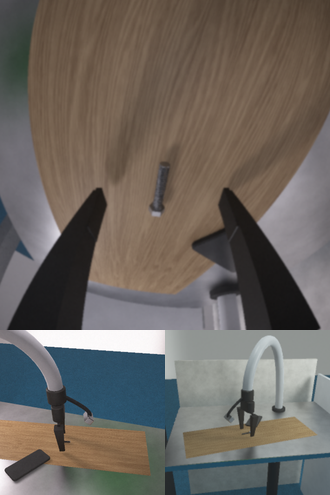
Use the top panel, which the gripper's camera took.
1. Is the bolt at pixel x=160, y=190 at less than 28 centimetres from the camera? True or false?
True
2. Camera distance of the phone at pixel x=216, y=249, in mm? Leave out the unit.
180
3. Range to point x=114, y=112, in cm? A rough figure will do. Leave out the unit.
10
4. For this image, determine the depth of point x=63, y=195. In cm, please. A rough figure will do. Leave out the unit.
15
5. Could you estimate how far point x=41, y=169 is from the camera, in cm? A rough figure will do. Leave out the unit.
13
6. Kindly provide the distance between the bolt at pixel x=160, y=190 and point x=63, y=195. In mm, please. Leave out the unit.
104
